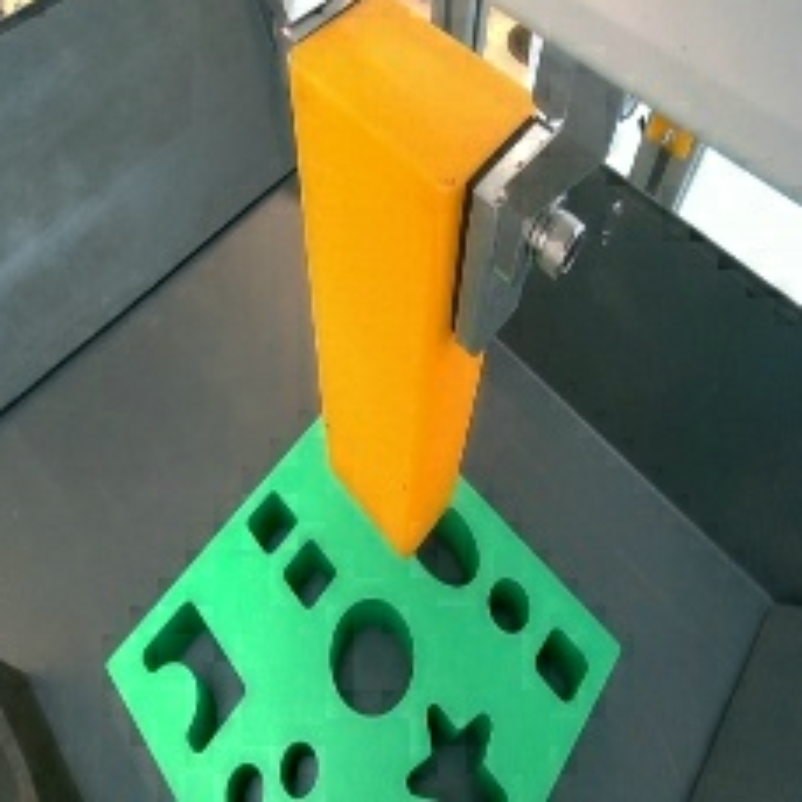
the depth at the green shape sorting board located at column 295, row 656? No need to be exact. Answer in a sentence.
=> From where the picture was taken, the green shape sorting board located at column 295, row 656 is about 34 cm away.
